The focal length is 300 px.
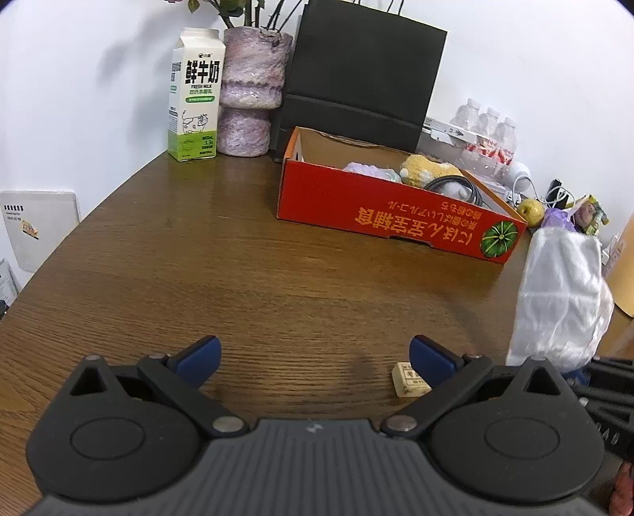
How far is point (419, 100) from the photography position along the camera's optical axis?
0.443m

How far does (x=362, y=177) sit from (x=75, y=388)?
11.35 inches

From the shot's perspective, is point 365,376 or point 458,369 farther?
point 365,376

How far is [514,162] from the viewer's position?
601 millimetres

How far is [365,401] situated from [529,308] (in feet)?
0.428

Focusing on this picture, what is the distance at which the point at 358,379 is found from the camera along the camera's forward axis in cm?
17.8

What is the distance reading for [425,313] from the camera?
0.243m

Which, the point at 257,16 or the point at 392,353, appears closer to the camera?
the point at 392,353

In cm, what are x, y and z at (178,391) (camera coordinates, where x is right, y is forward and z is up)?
(-4.0, 7.3, -3.7)

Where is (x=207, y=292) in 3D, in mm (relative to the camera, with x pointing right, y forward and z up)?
(-82, 213, -21)

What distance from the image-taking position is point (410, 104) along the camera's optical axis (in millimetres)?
451

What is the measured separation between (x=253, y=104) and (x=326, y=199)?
0.258m

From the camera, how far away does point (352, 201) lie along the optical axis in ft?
1.011

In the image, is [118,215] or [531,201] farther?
[531,201]

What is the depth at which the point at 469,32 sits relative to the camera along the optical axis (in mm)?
441

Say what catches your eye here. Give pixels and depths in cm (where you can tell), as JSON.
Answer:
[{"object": "small yellow wrapped block", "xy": [410, 380]}, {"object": "yellow plush toy", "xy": [428, 169], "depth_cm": 39.0}, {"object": "milk carton", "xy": [194, 95], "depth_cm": 38.3}, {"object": "purple vase", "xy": [250, 91], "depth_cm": 41.8}, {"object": "black paper bag", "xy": [361, 76], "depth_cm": 42.7}, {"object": "red cardboard box", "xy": [392, 214], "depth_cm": 31.8}]

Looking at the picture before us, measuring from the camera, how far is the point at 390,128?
478mm

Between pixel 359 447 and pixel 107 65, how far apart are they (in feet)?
2.560
